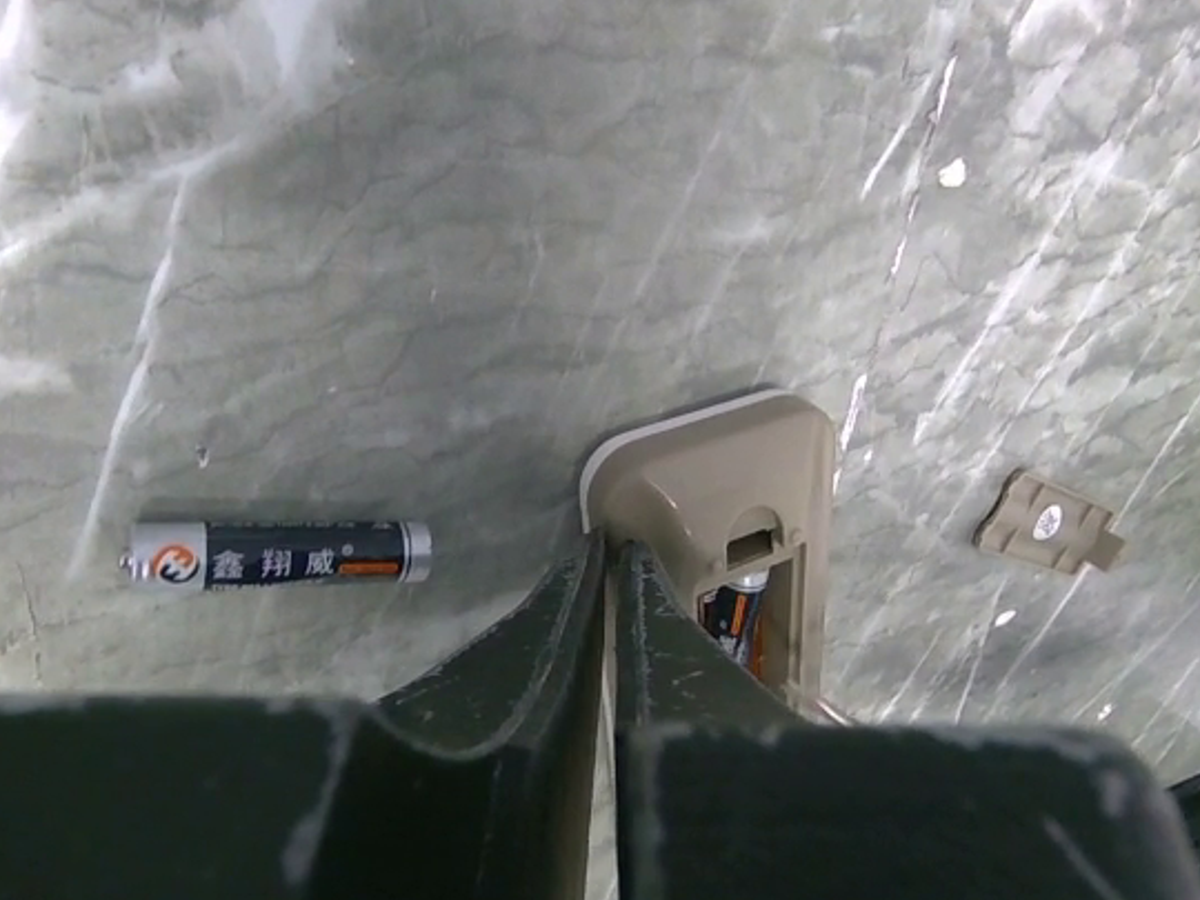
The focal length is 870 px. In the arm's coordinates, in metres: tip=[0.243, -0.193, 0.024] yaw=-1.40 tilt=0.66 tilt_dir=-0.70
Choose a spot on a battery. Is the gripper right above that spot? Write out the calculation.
Battery: at (190, 558)
Where the gripper would land: (573, 516)
Gap right in the image ≈ -0.062 m
Gap up in the image ≈ 0.016 m, ignoring height (the point only appears below the landing spot because of the viewpoint)
Image right, in the arm's axes = (cos(yaw), sin(yaw)) = (cos(-1.40), sin(-1.40)) = (0.170, -0.985)
Image up, in the arm's axes = (-sin(yaw), cos(yaw)) = (0.985, 0.170)
Move = gap right × image right + gap up × image up = -0.062 × (0.170, -0.985) + 0.016 × (0.985, 0.170) = (0.005, 0.064) m
Target = tip + move = (0.243, -0.193) + (0.005, 0.064) = (0.248, -0.129) m
Distance to move = √(0.005² + 0.064²) = 0.064 m
Lined up (within 0.02 m)? 0.064 ≥ 0.02, so no
